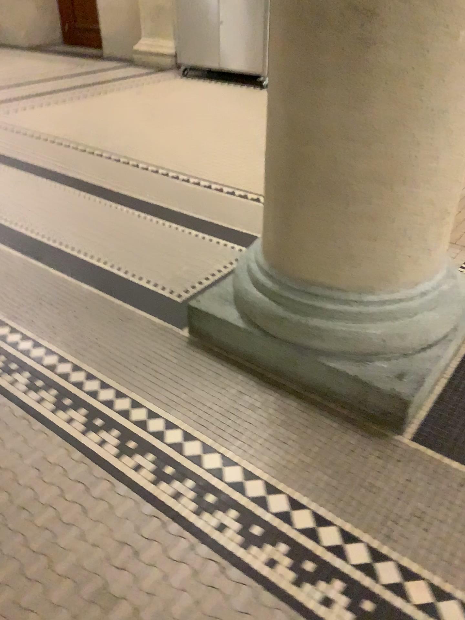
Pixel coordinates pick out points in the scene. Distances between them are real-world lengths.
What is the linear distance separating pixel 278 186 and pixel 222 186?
1480 mm

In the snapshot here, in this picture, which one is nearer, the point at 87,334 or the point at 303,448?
the point at 303,448

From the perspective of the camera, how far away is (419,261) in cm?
134

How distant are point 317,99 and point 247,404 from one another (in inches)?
30.5

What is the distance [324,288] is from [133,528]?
0.74m

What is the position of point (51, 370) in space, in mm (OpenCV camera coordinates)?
(-522, 194, 1488)

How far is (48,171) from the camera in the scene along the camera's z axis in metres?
3.04

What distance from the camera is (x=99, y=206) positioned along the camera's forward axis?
2584 millimetres

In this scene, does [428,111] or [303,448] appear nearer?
[428,111]

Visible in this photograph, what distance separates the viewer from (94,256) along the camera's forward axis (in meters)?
2.10

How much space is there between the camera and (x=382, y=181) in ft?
3.90

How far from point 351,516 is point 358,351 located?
42cm

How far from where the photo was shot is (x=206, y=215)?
8.04 ft

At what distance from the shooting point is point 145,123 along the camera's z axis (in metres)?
3.96

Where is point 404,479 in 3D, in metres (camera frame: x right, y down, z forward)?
(0.39, 0.40, 1.17)

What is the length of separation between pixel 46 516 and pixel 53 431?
0.81 feet

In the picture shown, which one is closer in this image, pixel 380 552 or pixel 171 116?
pixel 380 552

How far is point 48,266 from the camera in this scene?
2045 mm

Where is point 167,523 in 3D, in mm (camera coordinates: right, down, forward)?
(-134, 457, 1072)

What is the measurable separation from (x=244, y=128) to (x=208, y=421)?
2982mm

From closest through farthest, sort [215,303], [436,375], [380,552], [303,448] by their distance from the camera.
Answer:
[380,552] → [303,448] → [436,375] → [215,303]

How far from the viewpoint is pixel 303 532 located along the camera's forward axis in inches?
41.6

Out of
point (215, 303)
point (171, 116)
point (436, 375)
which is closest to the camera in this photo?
point (436, 375)
